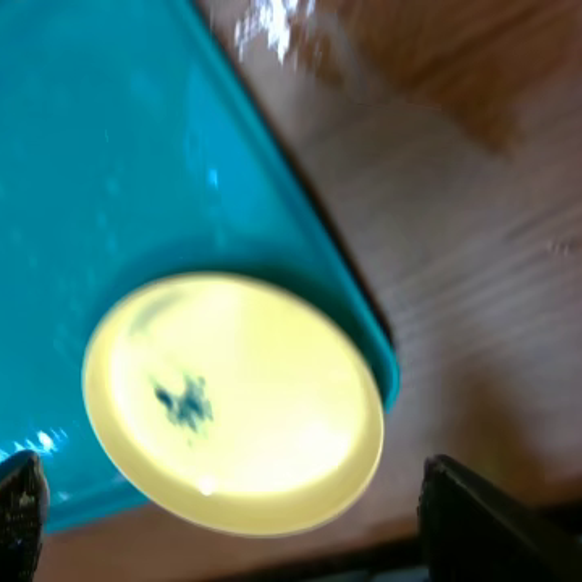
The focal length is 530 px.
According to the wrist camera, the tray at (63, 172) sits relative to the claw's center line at 1 cm up.
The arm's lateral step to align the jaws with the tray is 9 cm to the left.
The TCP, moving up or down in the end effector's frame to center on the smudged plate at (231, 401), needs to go 13 cm down.
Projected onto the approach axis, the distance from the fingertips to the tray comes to 22 cm.
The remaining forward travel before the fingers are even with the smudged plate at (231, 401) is 20 cm.
